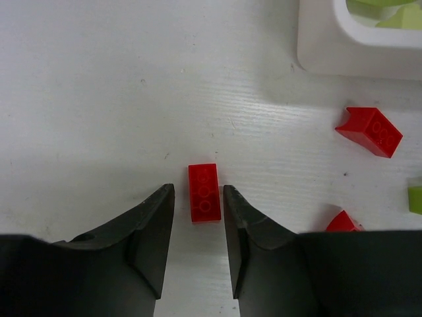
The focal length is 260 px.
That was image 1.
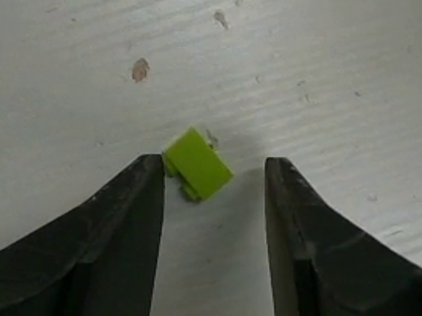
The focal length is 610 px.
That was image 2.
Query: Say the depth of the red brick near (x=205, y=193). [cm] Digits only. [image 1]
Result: 14
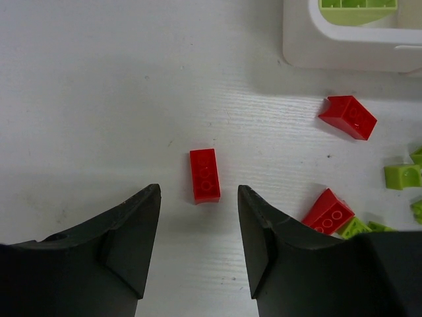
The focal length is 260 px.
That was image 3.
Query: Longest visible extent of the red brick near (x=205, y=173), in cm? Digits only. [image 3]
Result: 3
